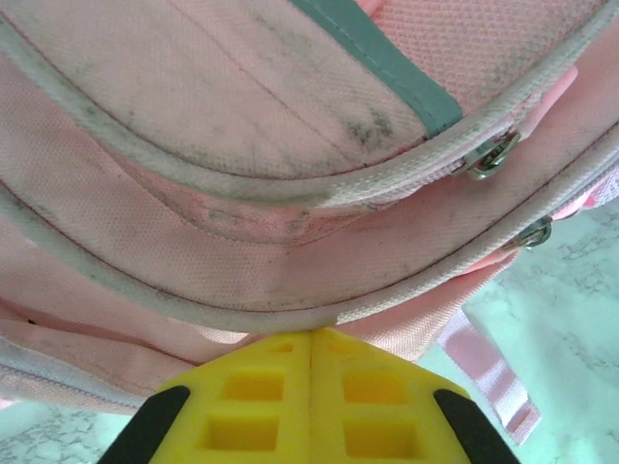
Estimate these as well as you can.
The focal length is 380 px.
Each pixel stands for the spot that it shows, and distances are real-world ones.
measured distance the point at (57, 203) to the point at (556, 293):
29.4 centimeters
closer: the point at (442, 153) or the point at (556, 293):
The point at (442, 153)
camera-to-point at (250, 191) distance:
7.2 centimeters
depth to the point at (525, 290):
25.6 centimeters
